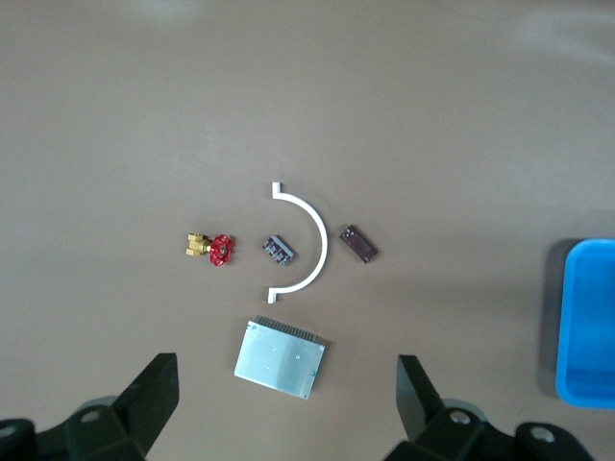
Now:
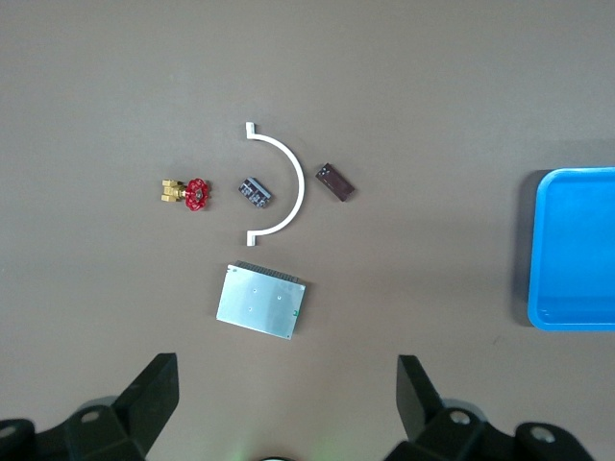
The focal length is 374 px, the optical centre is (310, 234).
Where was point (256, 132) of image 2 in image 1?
[281, 191]
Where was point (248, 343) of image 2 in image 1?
[264, 399]
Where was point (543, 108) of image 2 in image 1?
[572, 177]
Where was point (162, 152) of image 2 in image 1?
[189, 206]
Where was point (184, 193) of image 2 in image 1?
[209, 249]
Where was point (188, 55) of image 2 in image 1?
[220, 115]
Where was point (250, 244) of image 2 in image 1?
[271, 301]
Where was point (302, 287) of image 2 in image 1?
[321, 347]
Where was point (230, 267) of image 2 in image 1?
[250, 324]
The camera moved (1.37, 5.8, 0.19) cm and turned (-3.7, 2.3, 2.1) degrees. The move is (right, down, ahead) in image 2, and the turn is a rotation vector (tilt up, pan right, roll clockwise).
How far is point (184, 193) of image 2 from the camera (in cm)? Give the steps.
Same point in image 1: (209, 249)
Lens distortion: small
Corrected for the turn = (209, 249) rotated by (3.7, -2.3, -2.1) degrees = (193, 229)
Parallax in y = 229 − 193 = 36 px
Pixels from centre = 229 − 234 = -5 px
Depth = (focal length × move down − pixels from centre × move ahead) ÷ parallax = (374 × 5.8 − (-5) × 0.19) ÷ 36 = (2169.2 − (-0.95)) ÷ 36 = 2170.15 ÷ 36 = 60.3 cm
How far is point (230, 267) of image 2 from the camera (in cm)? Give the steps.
Same point in image 1: (250, 324)
Lens distortion: small
Corrected for the turn = (250, 324) rotated by (3.7, -2.3, -2.1) degrees = (238, 302)
Parallax in y = 302 − 267 = 35 px
Pixels from centre = 302 − 234 = 68 px
Depth = (focal length × move down − pixels from centre × move ahead) ÷ parallax = (374 × 5.8 − 68 × 0.19) ÷ 35 = (2169.2 − 12.92) ÷ 35 = 2156.28 ÷ 35 = 61.6 cm
